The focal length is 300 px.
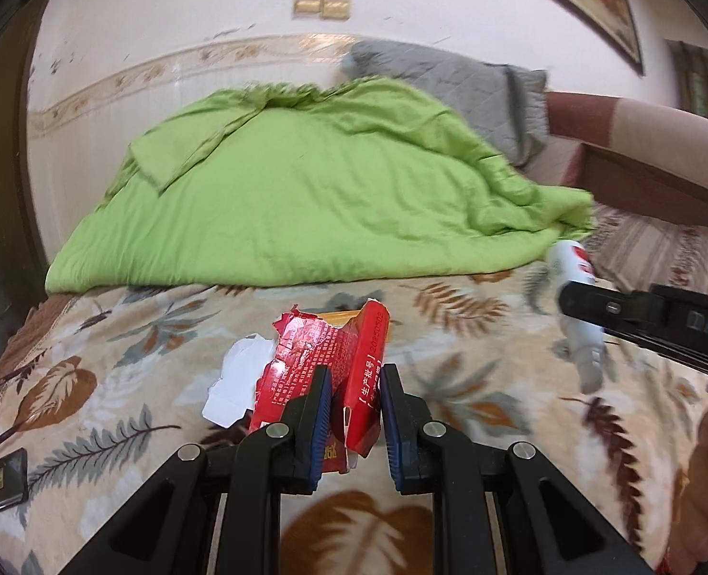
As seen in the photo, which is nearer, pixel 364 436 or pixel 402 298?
pixel 364 436

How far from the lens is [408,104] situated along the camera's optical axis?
611 mm

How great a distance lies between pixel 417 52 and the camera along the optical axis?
618mm

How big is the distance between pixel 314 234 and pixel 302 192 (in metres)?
0.093

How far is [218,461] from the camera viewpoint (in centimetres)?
6.3

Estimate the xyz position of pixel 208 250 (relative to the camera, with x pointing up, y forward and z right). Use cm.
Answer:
(6.1, 43.2, -23.5)

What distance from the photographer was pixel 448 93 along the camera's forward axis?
66.4 centimetres

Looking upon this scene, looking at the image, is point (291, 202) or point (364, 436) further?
point (291, 202)

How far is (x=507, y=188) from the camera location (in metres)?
0.588

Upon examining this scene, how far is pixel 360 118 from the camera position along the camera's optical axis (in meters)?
0.639

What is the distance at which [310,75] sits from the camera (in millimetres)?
680

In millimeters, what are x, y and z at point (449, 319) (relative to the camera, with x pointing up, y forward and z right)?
(-43, 387, 130)

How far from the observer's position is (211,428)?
218 mm

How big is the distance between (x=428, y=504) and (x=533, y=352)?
23.4cm

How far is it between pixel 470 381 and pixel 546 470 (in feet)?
0.823

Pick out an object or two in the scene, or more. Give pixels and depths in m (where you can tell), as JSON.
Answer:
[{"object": "torn red carton", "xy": [338, 361]}, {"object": "white paper scrap", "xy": [233, 385], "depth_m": 0.134}, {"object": "leaf-patterned bedspread", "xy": [454, 323], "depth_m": 0.379}, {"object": "grey pillow", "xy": [459, 88], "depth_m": 0.667}, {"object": "crumpled green quilt", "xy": [319, 184], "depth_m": 0.522}]

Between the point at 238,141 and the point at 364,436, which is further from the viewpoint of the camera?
the point at 238,141

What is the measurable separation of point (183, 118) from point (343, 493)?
73.5cm
